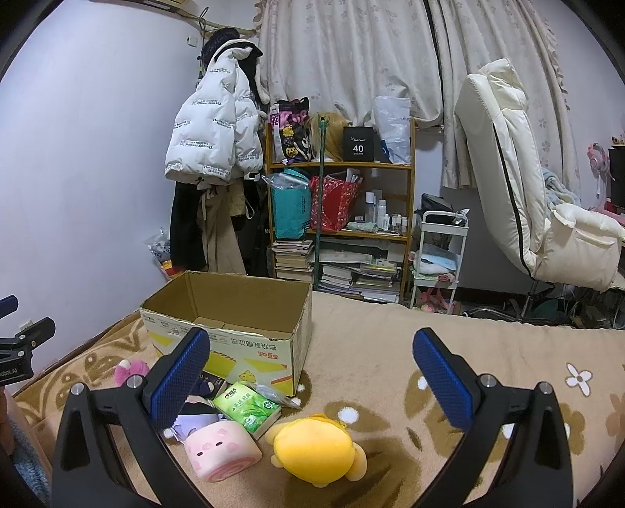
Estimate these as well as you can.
Q: What's the length of the vector from the spot at column 439, row 304 to the spot at column 359, row 118?
1. 20.0 inches
2. 84.1 inches
3. 41.0 inches
4. 172.5 inches
A: 3
Q: Say how far the spot at column 174, row 270 is from the spot at column 336, row 65.
1. 56.2 inches
2. 106.7 inches
3. 29.6 inches
A: 1
Q: Compute the depth of the spot at column 174, row 270 in camera coordinates.
1. 26.8 inches
2. 44.1 inches
3. 16.3 inches
A: 2
Q: what is distance between the spot at column 247, row 202 and the spot at column 355, row 87
1. 17.1 inches
2. 33.1 inches
3. 8.9 inches
A: 2
Q: If you measured from the camera, how much farther would the spot at column 439, row 304 be than the spot at column 355, row 87?
1. 10.4 inches
2. 6.4 inches
3. 16.8 inches
4. 4.0 inches
A: 2
Q: What's the z-distance of the spot at column 336, row 65 from the camera?
1. 20.1 inches
2. 39.8 inches
3. 156.3 inches
4. 78.9 inches
A: 2
